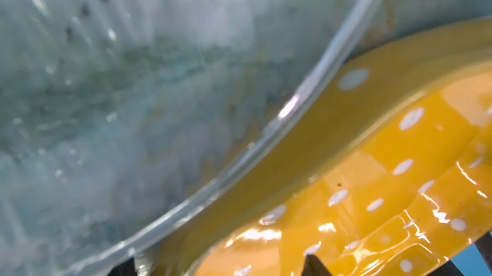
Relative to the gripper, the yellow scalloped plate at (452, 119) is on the right.
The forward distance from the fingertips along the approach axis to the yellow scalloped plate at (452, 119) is 3.0 cm.
